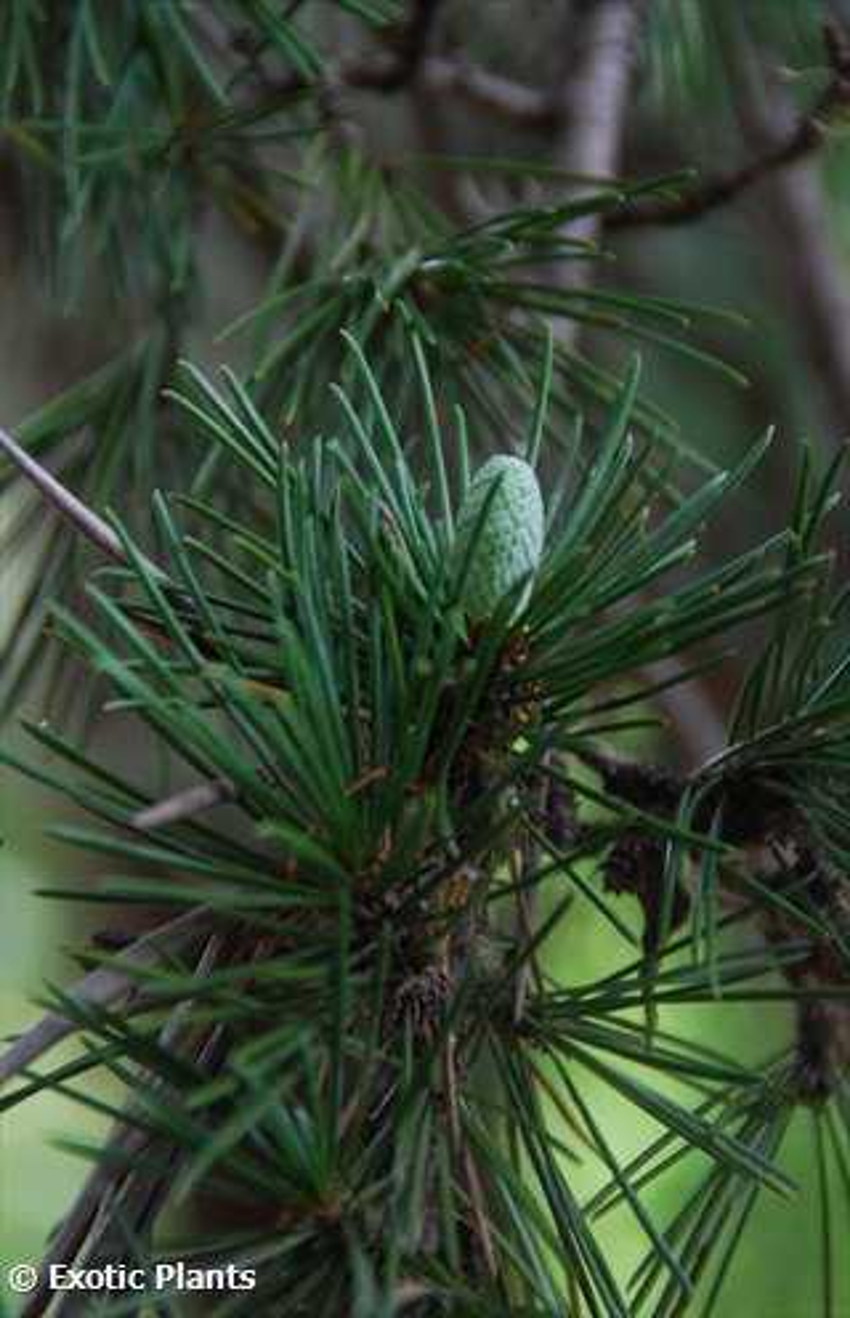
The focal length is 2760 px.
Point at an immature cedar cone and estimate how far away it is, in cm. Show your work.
Location: (500, 532)
Edge pixels: (484, 617), (511, 458)
Size in the image = sqrt((511 - 484)^2 + (617 - 458)^2) = 161 px
Real size: about 1.5 cm
Distance from the camera = focal length * real size / size in the image = 2760 * 1.5 / 161 = 25.7 cm
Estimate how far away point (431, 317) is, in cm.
32.9
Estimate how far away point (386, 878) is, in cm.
24.7
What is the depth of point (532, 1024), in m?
0.262
